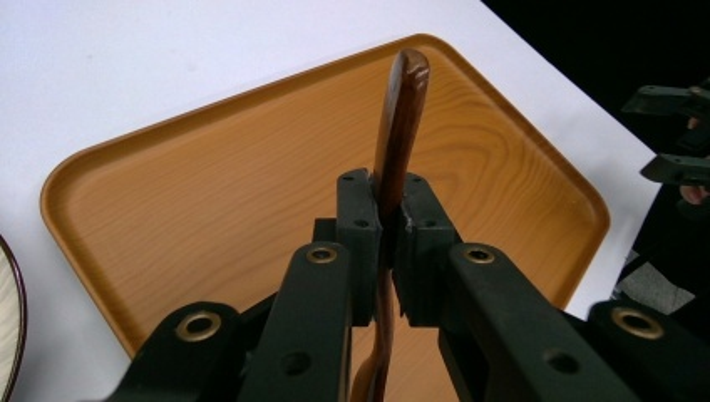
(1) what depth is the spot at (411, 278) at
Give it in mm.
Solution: Roughly 82 millimeters.
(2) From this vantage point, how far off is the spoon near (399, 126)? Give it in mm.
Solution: Roughly 80 millimeters.
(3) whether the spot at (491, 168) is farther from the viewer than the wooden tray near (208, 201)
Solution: Yep.
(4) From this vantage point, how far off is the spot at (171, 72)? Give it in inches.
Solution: Roughly 10.2 inches.
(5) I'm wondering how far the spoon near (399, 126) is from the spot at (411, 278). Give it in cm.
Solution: Roughly 3.4 centimeters.
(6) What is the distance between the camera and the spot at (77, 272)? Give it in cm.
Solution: Roughly 17.1 centimeters.
